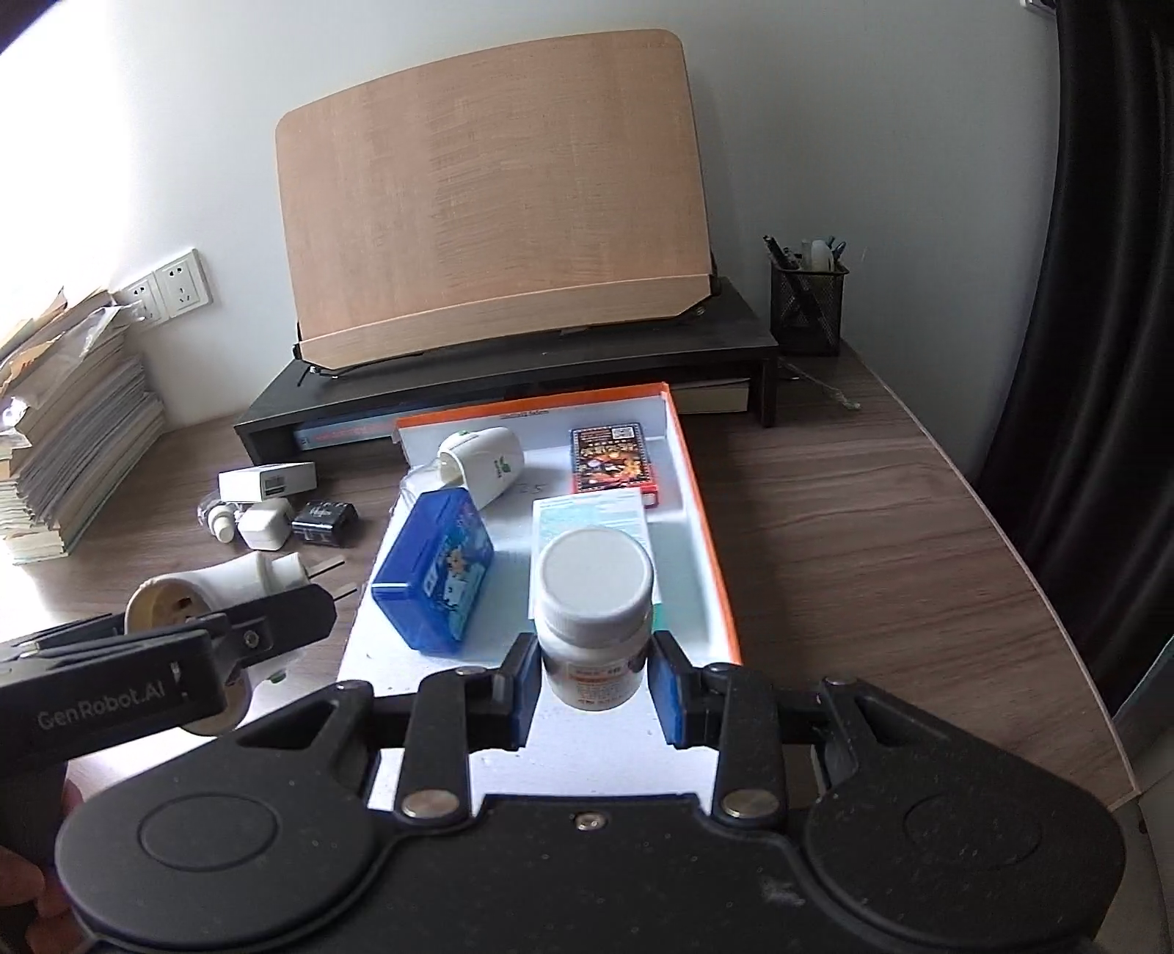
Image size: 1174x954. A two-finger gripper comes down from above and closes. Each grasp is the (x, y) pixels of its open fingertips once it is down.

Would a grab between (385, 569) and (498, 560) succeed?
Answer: Yes

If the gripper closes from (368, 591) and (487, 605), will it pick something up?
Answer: Yes

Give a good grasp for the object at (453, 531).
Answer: [[351, 632], [482, 617]]

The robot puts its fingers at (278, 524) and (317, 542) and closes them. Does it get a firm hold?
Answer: No

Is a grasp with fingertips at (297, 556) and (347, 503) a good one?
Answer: Yes

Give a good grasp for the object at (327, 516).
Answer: [[308, 564], [355, 498]]

